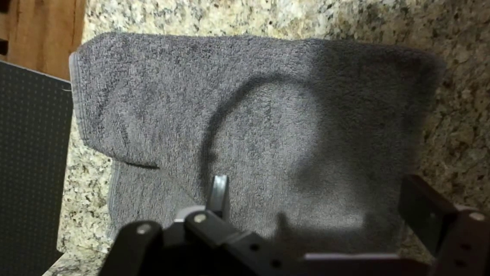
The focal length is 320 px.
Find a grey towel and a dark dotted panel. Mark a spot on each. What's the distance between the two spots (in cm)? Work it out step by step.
Grey towel: pixel (173, 95), depth ~ 37.8 cm
Dark dotted panel: pixel (17, 173), depth ~ 134.3 cm
Difference across the image ~ 92.5 cm
Depth difference = 134.3 - 37.8 = 96.5 cm
Distance = sqrt(difference across the image**2 + depth difference**2) = sqrt(92.5**2 + 96.5**2) = 133.7 cm
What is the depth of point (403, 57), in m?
0.35
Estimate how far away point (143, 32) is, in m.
0.36
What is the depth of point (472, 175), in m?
0.40
